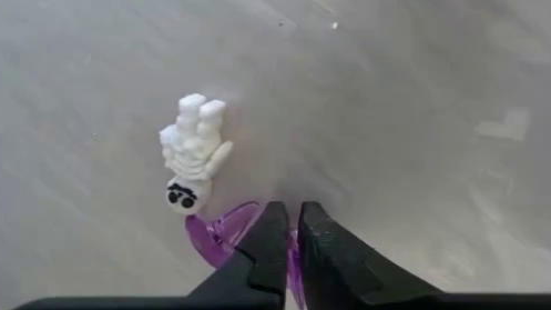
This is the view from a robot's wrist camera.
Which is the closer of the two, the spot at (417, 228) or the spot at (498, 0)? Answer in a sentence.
Pretty sure it's the spot at (498, 0).

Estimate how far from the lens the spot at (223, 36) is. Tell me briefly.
3.6 inches, roughly.

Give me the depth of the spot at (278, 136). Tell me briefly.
Depth: 3.8 inches.

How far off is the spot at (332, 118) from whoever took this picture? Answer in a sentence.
It's about 3.5 inches away.

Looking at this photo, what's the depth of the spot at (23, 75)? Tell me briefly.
Somewhere near 4.5 inches.

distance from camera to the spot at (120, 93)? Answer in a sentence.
It's roughly 4.1 inches from the lens.

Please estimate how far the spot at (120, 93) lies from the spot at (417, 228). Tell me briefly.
Around 3.6 inches.

